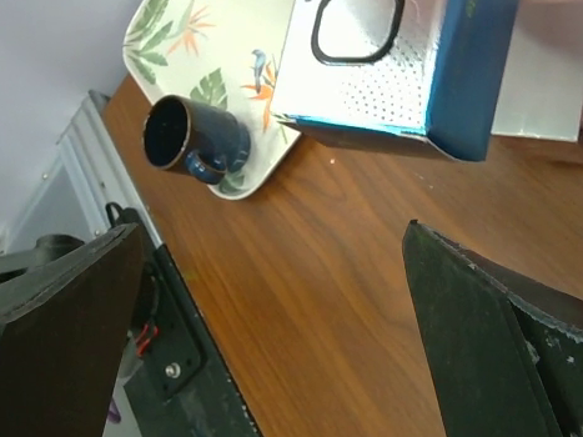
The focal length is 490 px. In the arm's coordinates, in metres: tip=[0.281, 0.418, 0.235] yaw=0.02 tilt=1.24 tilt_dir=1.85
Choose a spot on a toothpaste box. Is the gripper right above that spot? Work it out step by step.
Toothpaste box: at (397, 41)
Spot straight below the gripper: (482, 274)
Offset right in the image ≈ 0.052 m (as if seen from straight overhead; perspective puts the point's pixel left of the landing spot)
Offset up in the image ≈ 0.040 m
Image right, in the arm's axes = (cos(yaw), sin(yaw)) = (cos(0.02), sin(0.02)) = (1.000, 0.020)
Image up, in the arm's axes = (-sin(yaw), cos(yaw)) = (-0.020, 1.000)
Move = offset right × image right + offset up × image up = 0.052 × (1.000, 0.020) + 0.040 × (-0.020, 1.000) = (0.051, 0.041) m
New position = tip + move = (0.281, 0.418) + (0.051, 0.041) = (0.332, 0.459) m
Distance to move = √(0.051² + 0.041²) = 0.065 m
Lined up (within 0.02 m)? 0.065 ≥ 0.02, so no
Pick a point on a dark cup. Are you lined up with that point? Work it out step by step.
Dark cup: at (197, 140)
Spot straight below the gripper: (482, 274)
Offset right in the image ≈ -0.186 m
Offset up in the image ≈ 0.111 m
Image right, in the arm's axes = (cos(yaw), sin(yaw)) = (cos(0.02), sin(0.02)) = (1.000, 0.020)
Image up, in the arm's axes = (-sin(yaw), cos(yaw)) = (-0.020, 1.000)
Move = offset right × image right + offset up × image up = -0.186 × (1.000, 0.020) + 0.111 × (-0.020, 1.000) = (-0.188, 0.107) m
New position = tip + move = (0.281, 0.418) + (-0.188, 0.107) = (0.093, 0.525) m
Distance to move = √((-0.188)² + 0.107²) = 0.216 m
Lined up (within 0.02 m)? 0.216 ≥ 0.02, so no
